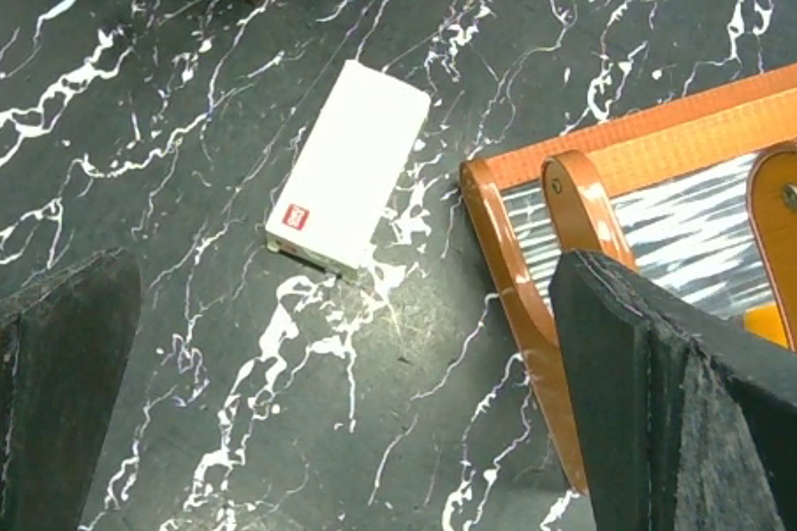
Does the white box stretch wider than 0.1 metres?
a: No
b: Yes
-> a
Quick one: depth of the orange tray stand?
a: 0.065 metres
b: 0.310 metres
c: 0.142 metres
-> b
How far off is the white box from whoever took this picture?
a: 4.493 metres
b: 2.046 metres
c: 0.931 metres
d: 0.424 metres
-> d
what length is the white box
a: 0.226 metres
b: 0.115 metres
-> b
